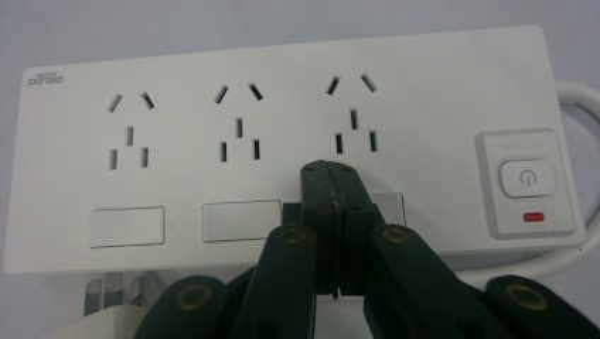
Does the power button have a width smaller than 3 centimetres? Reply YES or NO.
YES
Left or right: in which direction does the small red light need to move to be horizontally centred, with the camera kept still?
left
